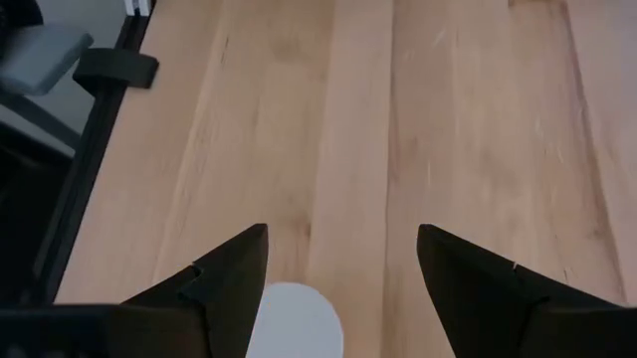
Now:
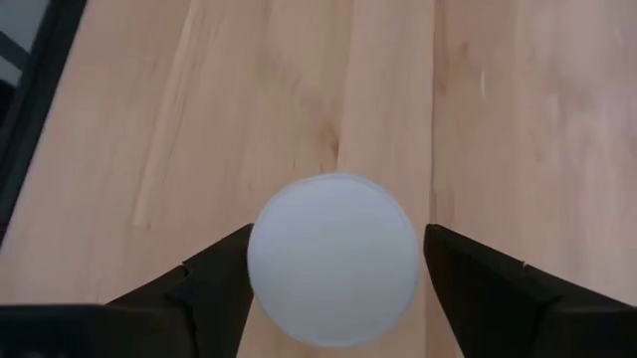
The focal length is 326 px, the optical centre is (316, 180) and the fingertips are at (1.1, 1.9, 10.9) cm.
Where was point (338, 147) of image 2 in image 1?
[310, 233]
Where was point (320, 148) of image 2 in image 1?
[296, 234]
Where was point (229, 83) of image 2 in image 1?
[225, 179]
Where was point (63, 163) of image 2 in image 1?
[99, 240]
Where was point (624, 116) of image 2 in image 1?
[544, 198]
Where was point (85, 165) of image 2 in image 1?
[115, 242]
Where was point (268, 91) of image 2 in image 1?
[255, 186]
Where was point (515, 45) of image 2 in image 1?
[455, 137]
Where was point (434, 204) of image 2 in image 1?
[387, 278]
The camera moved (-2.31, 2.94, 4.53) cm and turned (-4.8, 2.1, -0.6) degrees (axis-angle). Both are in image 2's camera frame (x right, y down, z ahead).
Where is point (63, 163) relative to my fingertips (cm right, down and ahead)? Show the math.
In image 1: (99, 240)
Lens distortion: small
Without the rotation = (99, 240) rotated by (4.8, -2.1, 0.6) degrees = (84, 211)
Parallax in y = 211 − 163 = 48 px
Pixels from centre = 211 − 180 = 31 px
Depth = (focal length × move down − pixels from centre × move ahead) / parallax = (326 × 2.94 − 31 × 4.53) / 48 = (958.44 − 140.43) / 48 = 818.01 / 48 = 17.0 cm
Right of the camera ≈ -13.4 cm
Down from the camera ≈ -0.9 cm
From the fingertips = (right, down, depth) − fingertips = (-13.4, -0.9, 17.0) − (1.1, 1.9, 10.9) = (-14.5, -2.8, 6.1) cm
Between the fingers? no
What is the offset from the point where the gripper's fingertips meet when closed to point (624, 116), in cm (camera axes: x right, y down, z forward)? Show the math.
In image 1: (544, 198)
Lens distortion: small
Without the rotation = (544, 198) rotated by (4.8, -2.1, 0.6) degrees = (526, 173)
Parallax in x = 526 − 624 = -98 px
Pixels from centre = 526 − 316 = 210 px
Depth = (focal length × move right − pixels from centre × move ahead) / parallax = (326 × (-2.31) − 210 × 4.53) / (-98) = (-753.06 − 951.3) / (-98) = -1704.36 / (-98) = 17.4 cm
Right of the camera ≈ 16.7 cm
Down from the camera ≈ -3.4 cm
From the fingertips = (right, down, depth) − fingertips = (16.7, -3.4, 17.4) − (1.1, 1.9, 10.9) = (15.6, -5.3, 6.5) cm
Between the fingers? no
